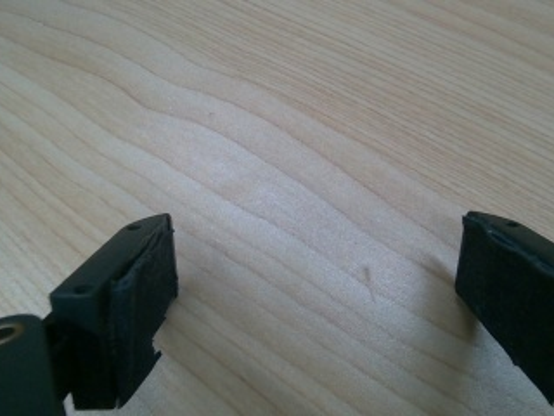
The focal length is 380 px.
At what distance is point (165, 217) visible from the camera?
0.086 metres

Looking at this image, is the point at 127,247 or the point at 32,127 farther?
the point at 32,127

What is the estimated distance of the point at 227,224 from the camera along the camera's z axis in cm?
11.3

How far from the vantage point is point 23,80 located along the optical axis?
144 millimetres

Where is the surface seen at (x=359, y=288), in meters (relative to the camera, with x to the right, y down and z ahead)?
(0.023, 0.022, 0.102)

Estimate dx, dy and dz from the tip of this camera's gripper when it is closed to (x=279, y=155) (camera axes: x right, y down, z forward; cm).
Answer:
(-1.0, -2.4, 1.3)

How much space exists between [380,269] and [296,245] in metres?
0.024

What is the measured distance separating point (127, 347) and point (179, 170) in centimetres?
6.9

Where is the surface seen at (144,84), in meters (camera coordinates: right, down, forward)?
(-0.050, -0.047, 0.142)

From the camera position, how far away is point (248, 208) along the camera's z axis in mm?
115

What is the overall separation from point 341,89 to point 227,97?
0.042m

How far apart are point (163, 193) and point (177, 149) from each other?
1.7cm

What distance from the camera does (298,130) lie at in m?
0.130

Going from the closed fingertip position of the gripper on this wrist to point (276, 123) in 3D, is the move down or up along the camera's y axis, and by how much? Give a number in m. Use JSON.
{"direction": "up", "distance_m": 0.036}

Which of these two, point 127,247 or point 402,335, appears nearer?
point 127,247

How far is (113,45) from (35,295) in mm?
102

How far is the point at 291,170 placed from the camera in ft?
0.399

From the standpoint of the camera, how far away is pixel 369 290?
10.2 cm

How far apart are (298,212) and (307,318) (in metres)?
0.032

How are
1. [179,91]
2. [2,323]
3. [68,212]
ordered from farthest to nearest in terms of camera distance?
[179,91], [68,212], [2,323]

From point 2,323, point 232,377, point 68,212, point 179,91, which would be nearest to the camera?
point 2,323

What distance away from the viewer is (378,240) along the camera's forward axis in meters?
0.109

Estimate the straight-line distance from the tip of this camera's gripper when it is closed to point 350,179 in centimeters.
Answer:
2.1

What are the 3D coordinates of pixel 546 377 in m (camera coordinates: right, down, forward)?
(0.046, 0.029, 0.063)

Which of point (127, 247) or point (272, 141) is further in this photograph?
point (272, 141)

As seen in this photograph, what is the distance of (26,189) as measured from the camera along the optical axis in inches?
4.69

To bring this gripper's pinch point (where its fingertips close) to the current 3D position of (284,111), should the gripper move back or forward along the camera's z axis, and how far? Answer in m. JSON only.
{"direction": "forward", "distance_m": 0.022}
